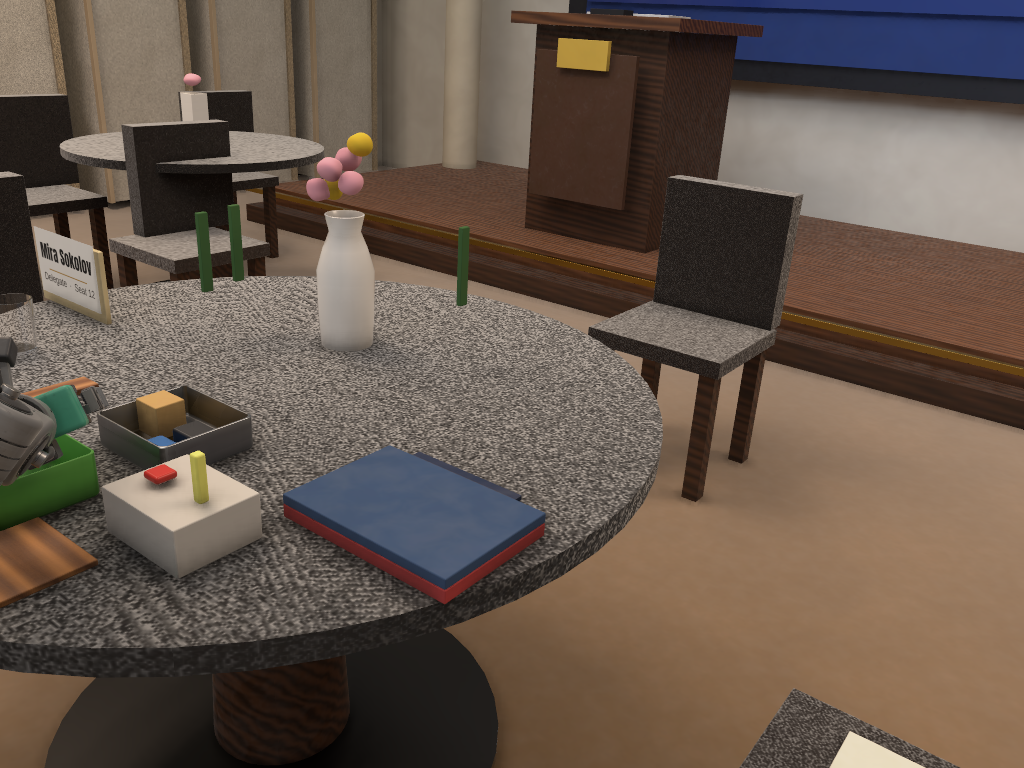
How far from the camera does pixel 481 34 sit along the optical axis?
23.603ft

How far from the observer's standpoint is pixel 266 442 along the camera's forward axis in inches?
48.05

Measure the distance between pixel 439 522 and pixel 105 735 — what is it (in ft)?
3.46

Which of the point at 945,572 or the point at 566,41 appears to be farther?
the point at 566,41

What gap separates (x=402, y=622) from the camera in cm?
88.9

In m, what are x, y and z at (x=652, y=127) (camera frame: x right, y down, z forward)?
(0.713, -1.302, 4.381)

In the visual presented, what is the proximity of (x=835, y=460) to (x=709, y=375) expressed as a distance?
0.78 metres

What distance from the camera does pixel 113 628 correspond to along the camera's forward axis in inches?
33.07

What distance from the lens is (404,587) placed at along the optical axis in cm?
92.6

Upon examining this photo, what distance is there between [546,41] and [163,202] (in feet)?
7.44

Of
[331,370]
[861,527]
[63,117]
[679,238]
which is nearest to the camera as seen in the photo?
[331,370]

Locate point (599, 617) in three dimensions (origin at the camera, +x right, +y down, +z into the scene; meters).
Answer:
(0.211, 0.562, 2.078)

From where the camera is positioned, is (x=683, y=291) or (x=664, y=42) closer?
(x=683, y=291)

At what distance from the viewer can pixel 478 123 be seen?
746.5cm

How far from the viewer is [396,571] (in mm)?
935

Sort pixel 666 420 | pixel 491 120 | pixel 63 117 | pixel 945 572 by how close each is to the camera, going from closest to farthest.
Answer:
pixel 945 572 < pixel 666 420 < pixel 63 117 < pixel 491 120

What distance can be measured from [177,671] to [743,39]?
19.048ft

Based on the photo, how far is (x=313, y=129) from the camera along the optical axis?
7.06 metres

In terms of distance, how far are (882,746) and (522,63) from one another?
21.884ft

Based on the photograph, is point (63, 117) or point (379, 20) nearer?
point (63, 117)

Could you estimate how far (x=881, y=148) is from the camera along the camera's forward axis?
556.0 centimetres

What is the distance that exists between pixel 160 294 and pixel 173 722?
85.8cm

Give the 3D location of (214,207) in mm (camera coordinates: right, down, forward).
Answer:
(-1239, -735, 3596)
